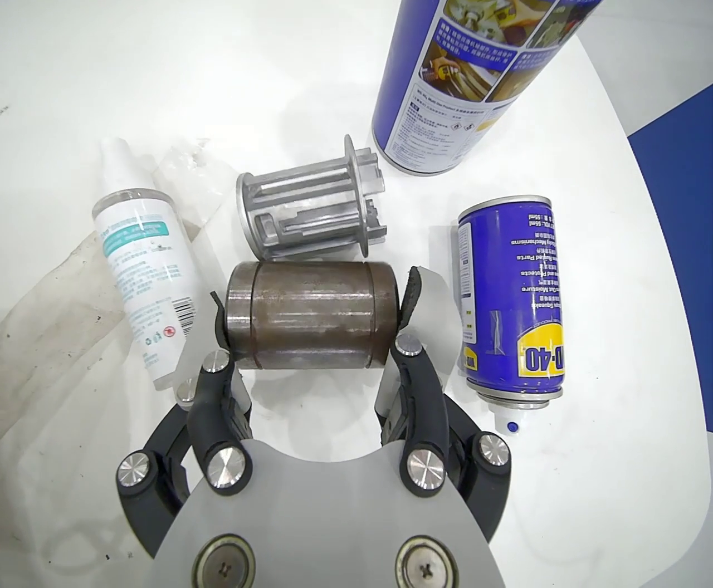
Q: the dull metal cylinder seen at (291,315) how wide
Use inches. Digits only.
A: 1.7
Q: how long the dull metal cylinder seen at (291,315) in real life
Use inches. Digits only.
A: 2.6
Q: Determine the distance from the dull metal cylinder seen at (291,315) to the small blue can seen at (511,305). Use inches. Digits only.
A: 3.8
Q: Do you think the dull metal cylinder seen at (291,315) or the small white bottle seen at (145,241) is closer to the camera?
A: dull metal cylinder
